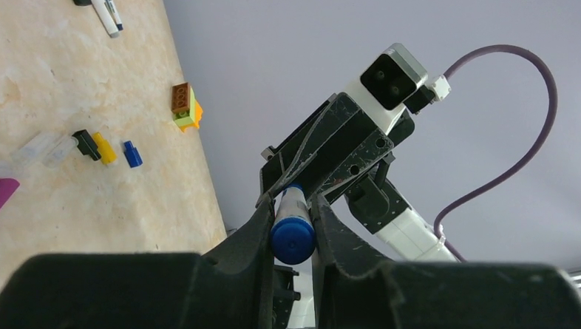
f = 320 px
What's the distance from my viewpoint to the point at [283, 284]? In meters, please.
It's about 0.444 m away.
Find the real distance, not the image one, between the point at [145, 97] and the point at [283, 284]. In meters, please.
My estimate is 0.349 m.
Find the distance between the point at [14, 129] and the camera. In meters, please.
Maybe 0.262 m.
